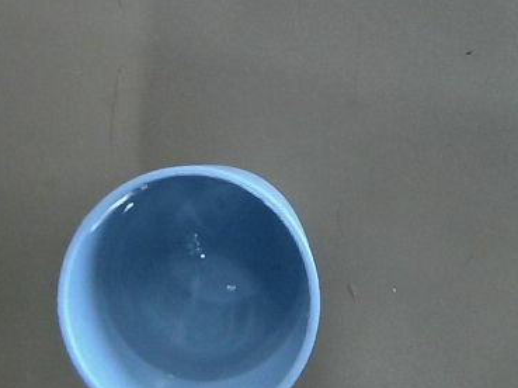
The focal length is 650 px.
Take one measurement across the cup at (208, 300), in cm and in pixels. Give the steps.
True span ≈ 7.8 cm
Edges: (58, 300), (319, 300)
Span in pixels = 319 - 58 = 261 px
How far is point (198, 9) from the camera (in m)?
0.299
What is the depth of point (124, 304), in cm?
23.9
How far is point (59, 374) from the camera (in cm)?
29.9
